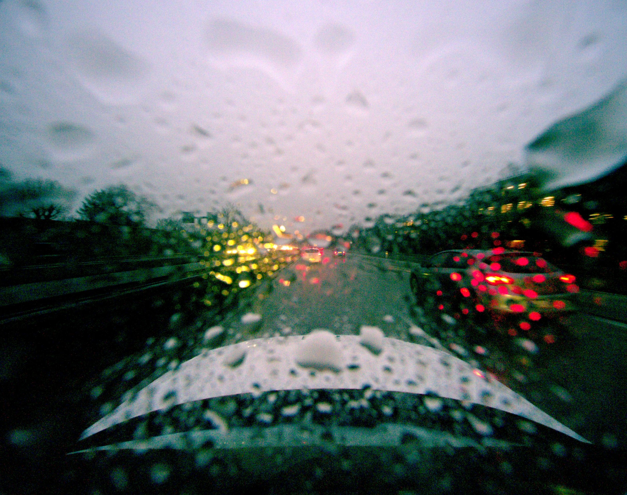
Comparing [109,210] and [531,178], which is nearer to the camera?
[531,178]

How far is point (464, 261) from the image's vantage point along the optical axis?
5123 millimetres

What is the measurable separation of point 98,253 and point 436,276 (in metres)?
29.9

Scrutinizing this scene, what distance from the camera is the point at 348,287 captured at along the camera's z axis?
8.93m

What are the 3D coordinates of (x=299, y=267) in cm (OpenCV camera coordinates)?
(-154, 173, 1940)

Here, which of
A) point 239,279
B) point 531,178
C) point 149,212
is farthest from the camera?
point 149,212

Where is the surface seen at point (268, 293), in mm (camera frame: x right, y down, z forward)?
(-1658, 1567, 7832)

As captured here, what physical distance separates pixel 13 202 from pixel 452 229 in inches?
2332

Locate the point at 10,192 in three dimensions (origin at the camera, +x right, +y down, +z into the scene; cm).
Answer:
(-4058, -698, 3094)

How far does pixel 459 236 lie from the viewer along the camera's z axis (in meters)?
44.1

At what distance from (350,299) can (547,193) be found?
117ft

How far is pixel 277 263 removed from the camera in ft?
68.8

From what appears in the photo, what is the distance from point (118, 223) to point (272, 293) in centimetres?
4723

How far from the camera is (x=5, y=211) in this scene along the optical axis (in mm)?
26049

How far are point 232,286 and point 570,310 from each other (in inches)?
353

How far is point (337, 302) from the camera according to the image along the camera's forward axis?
675 cm

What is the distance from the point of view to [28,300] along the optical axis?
3.14 metres

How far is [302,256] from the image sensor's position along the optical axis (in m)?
19.6

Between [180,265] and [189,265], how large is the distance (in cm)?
22

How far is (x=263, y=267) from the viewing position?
16900 mm

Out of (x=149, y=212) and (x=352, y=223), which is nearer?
(x=149, y=212)

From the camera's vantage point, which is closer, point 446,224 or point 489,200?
point 489,200

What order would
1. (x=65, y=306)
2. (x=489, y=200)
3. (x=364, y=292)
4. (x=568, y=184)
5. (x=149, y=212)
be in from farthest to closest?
1. (x=149, y=212)
2. (x=489, y=200)
3. (x=568, y=184)
4. (x=364, y=292)
5. (x=65, y=306)
